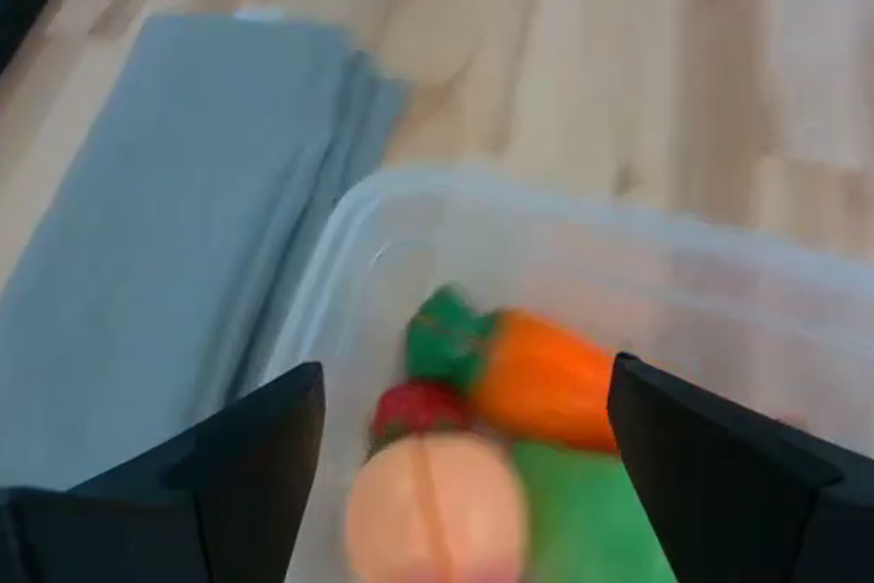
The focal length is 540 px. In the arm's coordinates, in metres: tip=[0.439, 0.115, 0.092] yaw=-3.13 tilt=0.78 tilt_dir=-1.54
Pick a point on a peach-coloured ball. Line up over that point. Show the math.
Peach-coloured ball: at (435, 515)
Where the gripper would land: (452, 429)
Gap right in the image ≈ -0.006 m
Gap up in the image ≈ -0.024 m
Image right, in the arm's axes = (cos(yaw), sin(yaw)) = (cos(-3.13), sin(-3.13)) = (-1.000, -0.012)
Image up, in the arm's axes = (-sin(yaw), cos(yaw)) = (0.012, -1.000)
Move = gap right · image right + gap up · image up = -0.006 · (-1.000, -0.012) + (-0.024) · (0.012, -1.000) = (0.006, 0.024) m
Goal = tip + move = (0.439, 0.115) + (0.006, 0.024) = (0.445, 0.139) m
Length of the move = √(0.006² + 0.024²) = 0.025 m
Lined up before moving (within 0.02 m)? 0.025 ≥ 0.02, so no
